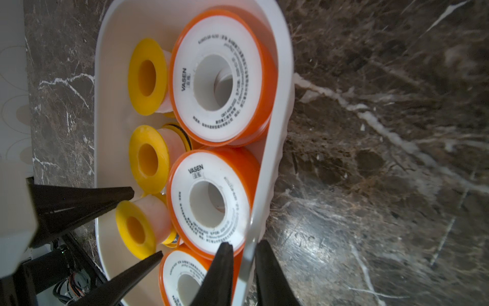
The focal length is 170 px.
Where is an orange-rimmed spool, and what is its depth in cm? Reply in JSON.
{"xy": [180, 279], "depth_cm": 14.1}
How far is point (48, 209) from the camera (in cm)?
11.8
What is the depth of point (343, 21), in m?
0.12
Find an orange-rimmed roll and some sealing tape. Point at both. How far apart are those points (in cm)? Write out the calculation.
Orange-rimmed roll: pixel (213, 180), depth ~ 11.2 cm
Sealing tape: pixel (143, 220), depth ~ 14.7 cm
Gap across the image ~ 7.6 cm
Depth gap = 14.7 - 11.2 = 3.5 cm
Straight-line distance = sqrt(gap across the image**2 + depth gap**2) = sqrt(7.6**2 + 3.5**2) = 8.4 cm
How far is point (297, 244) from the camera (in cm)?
14.6
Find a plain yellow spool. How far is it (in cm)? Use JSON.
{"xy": [148, 69], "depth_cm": 14.5}
